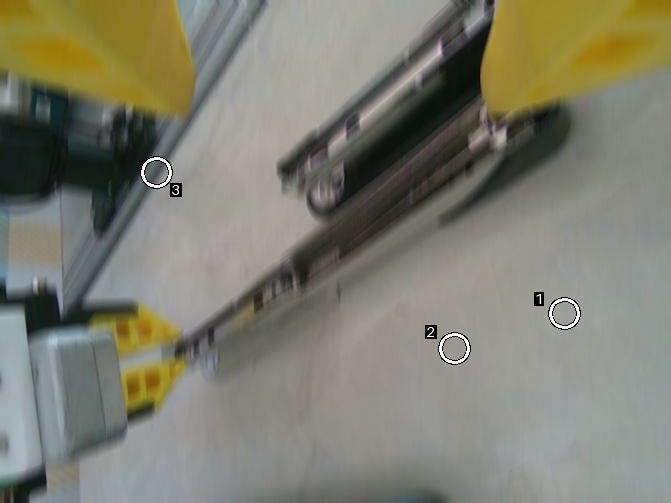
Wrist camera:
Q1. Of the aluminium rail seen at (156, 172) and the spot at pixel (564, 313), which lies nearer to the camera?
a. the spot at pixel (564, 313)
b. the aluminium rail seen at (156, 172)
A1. a. the spot at pixel (564, 313)

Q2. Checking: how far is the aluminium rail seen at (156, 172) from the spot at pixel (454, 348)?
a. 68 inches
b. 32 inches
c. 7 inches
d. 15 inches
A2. d. 15 inches

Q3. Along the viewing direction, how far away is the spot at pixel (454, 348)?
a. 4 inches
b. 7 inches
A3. b. 7 inches

